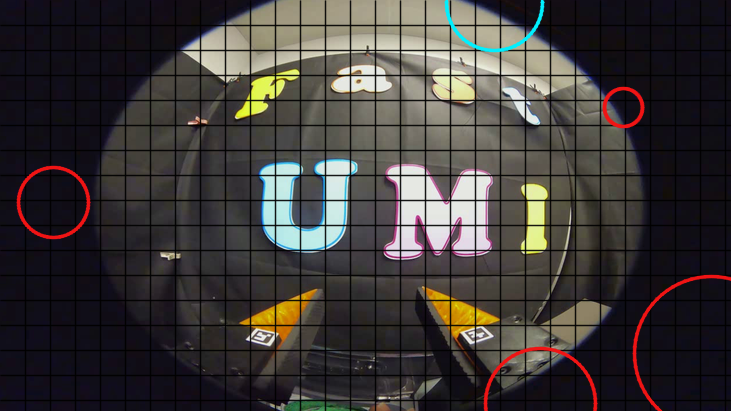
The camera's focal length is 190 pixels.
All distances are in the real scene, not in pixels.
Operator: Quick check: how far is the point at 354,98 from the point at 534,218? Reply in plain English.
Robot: About 0.842 meters apart.
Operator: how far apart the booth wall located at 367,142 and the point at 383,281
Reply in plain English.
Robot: Roughly 0.483 meters.
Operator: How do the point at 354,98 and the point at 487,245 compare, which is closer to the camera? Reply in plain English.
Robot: The point at 487,245 is in front.
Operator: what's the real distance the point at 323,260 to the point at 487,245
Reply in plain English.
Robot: About 0.508 meters apart.
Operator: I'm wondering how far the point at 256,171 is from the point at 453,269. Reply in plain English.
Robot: The distance is about 0.736 meters.
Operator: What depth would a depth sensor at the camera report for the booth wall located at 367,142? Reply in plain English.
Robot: Estimated at 0.562 meters.
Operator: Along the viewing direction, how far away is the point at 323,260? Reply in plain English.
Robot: I'd say 0.514 meters.
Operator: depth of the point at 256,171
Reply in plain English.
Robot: That's 0.569 meters.
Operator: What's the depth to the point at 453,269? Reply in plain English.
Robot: Close to 0.493 meters.
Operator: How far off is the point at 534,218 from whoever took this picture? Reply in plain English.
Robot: It's about 0.491 meters away.
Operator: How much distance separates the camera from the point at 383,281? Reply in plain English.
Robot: Close to 0.498 meters.
